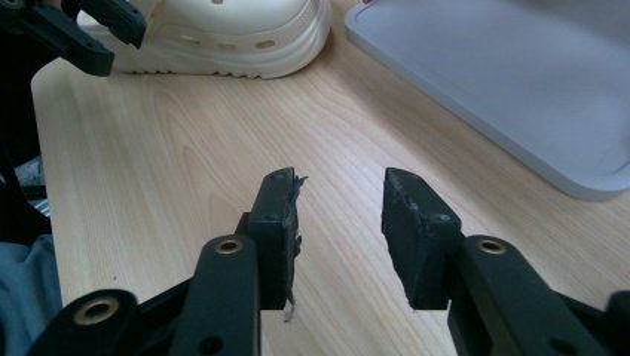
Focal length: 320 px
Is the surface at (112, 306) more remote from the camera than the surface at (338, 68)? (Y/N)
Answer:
N
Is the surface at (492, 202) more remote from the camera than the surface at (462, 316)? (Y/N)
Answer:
Y
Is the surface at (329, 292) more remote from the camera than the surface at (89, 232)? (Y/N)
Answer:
N
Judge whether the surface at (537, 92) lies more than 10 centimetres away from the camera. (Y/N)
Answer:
Y
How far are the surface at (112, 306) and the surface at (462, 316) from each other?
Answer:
Roughly 6.9 centimetres
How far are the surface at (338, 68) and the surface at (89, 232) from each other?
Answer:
Roughly 23.9 centimetres
